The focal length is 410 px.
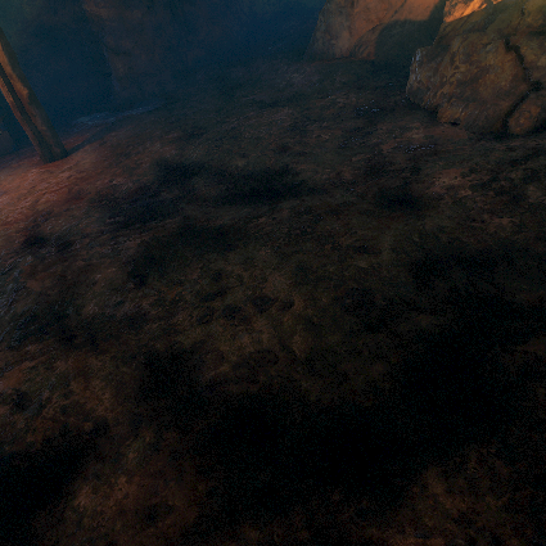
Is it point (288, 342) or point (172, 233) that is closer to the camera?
point (288, 342)

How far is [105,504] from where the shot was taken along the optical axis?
2196 mm

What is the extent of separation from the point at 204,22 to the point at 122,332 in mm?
12733

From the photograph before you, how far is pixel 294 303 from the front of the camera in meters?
3.19

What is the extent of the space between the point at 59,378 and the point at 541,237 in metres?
3.92

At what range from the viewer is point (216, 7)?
14410mm

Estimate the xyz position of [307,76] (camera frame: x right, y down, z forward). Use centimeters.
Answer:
(66, -403, 875)

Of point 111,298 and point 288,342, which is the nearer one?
point 288,342

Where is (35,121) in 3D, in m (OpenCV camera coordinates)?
(-4.95, -3.14, 8.15)

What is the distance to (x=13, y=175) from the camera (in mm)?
8224

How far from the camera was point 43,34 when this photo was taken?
12.2 meters

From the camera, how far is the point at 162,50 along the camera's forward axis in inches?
448

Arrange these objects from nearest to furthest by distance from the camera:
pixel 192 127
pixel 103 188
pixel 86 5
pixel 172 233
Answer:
pixel 172 233
pixel 103 188
pixel 192 127
pixel 86 5

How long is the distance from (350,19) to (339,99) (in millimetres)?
2769

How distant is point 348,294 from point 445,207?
4.82 feet

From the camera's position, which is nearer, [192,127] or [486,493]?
[486,493]

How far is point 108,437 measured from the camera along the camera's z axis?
8.66 feet

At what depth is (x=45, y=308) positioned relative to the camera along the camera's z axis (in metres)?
3.95

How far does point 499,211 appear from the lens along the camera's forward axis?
12.1 feet

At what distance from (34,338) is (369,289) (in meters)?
3.04

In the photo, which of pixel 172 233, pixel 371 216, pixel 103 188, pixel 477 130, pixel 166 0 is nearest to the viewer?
pixel 371 216

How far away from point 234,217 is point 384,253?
186 cm

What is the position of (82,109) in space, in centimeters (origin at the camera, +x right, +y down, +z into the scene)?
(-610, -520, 1272)
